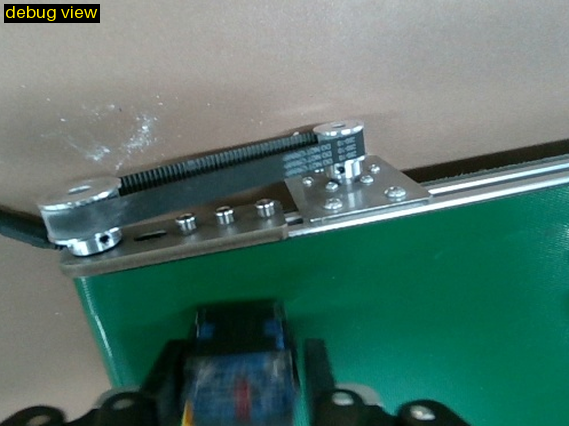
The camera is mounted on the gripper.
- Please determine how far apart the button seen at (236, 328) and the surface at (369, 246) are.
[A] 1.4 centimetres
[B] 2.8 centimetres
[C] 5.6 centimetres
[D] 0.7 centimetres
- C
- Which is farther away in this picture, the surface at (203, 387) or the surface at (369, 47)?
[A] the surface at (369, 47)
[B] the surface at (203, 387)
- A
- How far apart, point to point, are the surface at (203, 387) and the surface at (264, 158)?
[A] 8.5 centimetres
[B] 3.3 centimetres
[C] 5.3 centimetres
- A
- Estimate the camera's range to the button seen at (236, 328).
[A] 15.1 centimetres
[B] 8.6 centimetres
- A
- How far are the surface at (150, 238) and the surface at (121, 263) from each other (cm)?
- 1.3 centimetres.
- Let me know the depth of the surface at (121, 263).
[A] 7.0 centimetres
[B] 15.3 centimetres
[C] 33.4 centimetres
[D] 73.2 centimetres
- B
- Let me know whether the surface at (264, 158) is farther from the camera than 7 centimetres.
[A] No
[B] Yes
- B
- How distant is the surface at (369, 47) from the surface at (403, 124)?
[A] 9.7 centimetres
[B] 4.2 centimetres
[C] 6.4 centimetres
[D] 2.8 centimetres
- B
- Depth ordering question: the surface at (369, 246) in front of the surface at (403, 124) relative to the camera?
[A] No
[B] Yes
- B
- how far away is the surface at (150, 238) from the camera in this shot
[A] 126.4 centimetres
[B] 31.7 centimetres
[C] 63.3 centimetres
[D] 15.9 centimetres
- D
